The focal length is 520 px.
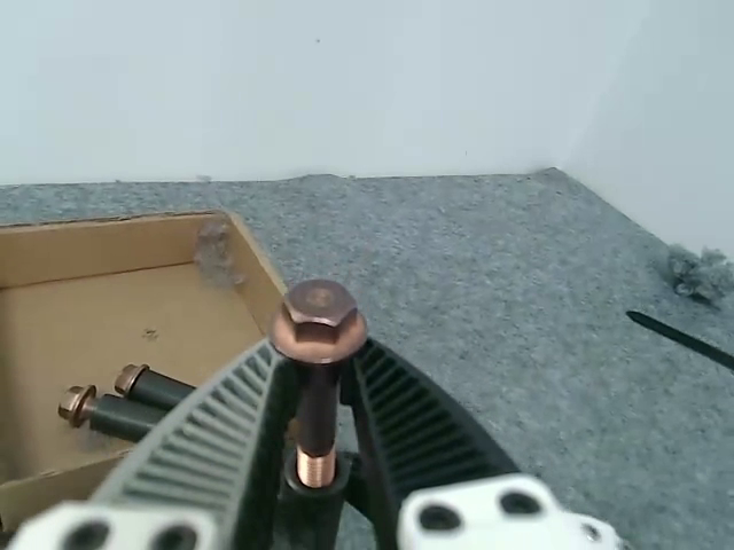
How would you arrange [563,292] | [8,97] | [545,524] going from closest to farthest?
[545,524] → [8,97] → [563,292]

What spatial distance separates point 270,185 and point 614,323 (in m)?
0.322

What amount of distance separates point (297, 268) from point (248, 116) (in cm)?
14.7

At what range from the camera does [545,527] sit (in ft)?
0.218

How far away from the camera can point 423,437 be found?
0.086m

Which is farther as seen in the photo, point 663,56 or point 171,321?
point 663,56

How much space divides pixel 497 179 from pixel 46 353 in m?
0.511

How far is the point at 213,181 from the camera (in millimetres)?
457

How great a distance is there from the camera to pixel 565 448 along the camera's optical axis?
307 mm

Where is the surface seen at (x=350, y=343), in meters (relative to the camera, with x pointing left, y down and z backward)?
(0.003, 0.013, -0.102)

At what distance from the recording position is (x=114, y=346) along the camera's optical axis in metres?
0.281

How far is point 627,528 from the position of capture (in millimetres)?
275

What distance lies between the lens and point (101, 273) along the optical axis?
12.55 inches

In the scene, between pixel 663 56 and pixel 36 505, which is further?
pixel 663 56

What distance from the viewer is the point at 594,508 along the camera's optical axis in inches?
11.00

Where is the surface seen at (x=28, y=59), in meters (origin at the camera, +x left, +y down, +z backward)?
(0.217, -0.141, -0.333)

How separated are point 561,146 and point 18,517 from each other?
2.226 ft

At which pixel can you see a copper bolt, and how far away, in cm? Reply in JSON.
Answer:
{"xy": [318, 323], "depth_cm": 9.8}
